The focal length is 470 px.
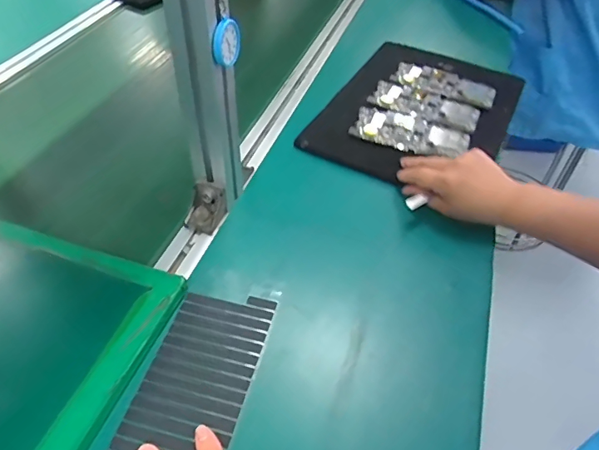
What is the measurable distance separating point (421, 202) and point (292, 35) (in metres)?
0.724

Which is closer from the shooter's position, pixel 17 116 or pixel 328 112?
pixel 328 112

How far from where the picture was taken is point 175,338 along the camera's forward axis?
1.427 feet

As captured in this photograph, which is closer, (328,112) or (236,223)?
(236,223)

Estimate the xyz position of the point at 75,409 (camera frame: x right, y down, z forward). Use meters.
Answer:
(-0.196, 0.161, 0.409)

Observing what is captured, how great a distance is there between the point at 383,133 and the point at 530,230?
0.222m

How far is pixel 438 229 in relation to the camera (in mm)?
521

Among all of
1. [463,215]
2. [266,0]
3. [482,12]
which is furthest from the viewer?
[266,0]

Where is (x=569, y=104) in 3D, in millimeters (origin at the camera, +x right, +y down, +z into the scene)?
(518, -232, 898)

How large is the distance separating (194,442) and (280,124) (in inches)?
17.44

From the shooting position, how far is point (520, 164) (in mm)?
1483

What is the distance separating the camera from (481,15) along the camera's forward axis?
0.877 meters

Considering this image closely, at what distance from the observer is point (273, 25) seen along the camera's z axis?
110.4 centimetres

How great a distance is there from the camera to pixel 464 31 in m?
0.914

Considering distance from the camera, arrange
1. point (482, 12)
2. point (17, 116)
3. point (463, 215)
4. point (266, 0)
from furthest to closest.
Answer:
point (266, 0)
point (482, 12)
point (17, 116)
point (463, 215)

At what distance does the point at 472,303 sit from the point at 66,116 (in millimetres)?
676

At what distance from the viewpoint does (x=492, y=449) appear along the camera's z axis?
1184 mm

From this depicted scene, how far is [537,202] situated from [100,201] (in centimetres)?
69.3

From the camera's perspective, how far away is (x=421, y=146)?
608mm

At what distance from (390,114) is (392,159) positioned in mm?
78

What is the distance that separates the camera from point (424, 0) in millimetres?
957

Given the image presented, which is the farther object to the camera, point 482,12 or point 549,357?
point 549,357

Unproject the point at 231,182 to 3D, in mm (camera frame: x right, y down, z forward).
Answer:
(-78, -49, 537)
